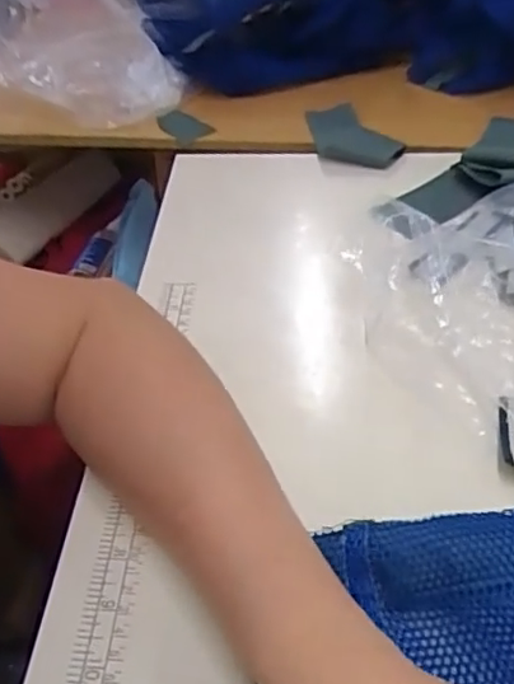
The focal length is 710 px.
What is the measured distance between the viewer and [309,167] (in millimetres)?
593

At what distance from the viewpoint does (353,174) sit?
22.68 inches

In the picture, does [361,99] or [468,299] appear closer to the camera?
[468,299]

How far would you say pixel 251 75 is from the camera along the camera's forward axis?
2.375 ft

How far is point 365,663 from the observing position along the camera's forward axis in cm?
23.9

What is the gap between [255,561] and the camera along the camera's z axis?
26.7 cm

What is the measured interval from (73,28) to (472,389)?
50.3 centimetres

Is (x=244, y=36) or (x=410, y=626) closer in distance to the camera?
(x=410, y=626)

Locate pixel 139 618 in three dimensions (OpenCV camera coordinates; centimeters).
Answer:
(-5.3, 12.5, 31.7)

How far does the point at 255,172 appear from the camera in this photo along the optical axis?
605 mm

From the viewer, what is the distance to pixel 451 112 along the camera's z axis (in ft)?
2.141

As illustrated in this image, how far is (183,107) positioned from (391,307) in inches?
12.69

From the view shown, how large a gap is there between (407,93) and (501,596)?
532mm

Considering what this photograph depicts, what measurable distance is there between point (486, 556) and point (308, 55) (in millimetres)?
560

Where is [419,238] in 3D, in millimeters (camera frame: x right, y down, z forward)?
(112, -71, 489)

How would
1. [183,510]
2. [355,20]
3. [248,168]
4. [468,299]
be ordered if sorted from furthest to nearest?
1. [355,20]
2. [248,168]
3. [468,299]
4. [183,510]

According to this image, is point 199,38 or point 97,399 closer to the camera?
point 97,399

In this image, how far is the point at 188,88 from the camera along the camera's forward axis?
684mm

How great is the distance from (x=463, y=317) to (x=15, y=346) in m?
0.255

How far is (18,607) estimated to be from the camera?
765 mm

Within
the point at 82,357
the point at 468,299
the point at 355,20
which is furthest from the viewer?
the point at 355,20

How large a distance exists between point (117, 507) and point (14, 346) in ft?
0.321

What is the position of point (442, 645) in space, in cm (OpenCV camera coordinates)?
(7.9, 12.9, 29.6)
